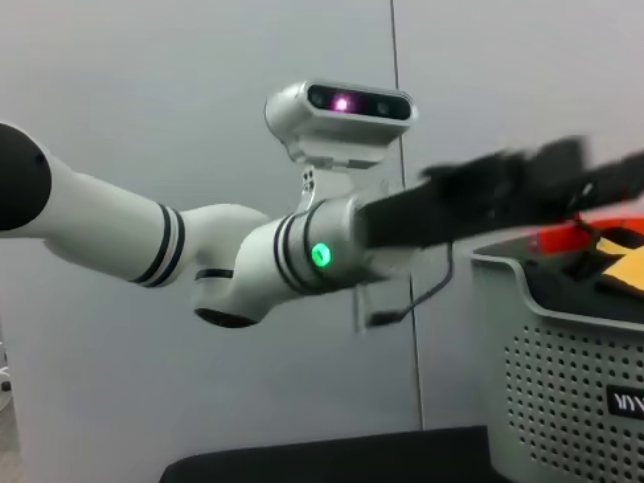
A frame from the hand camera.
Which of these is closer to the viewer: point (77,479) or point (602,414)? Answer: point (602,414)
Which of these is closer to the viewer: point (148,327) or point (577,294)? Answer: point (577,294)
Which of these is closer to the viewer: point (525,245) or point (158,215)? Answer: point (158,215)
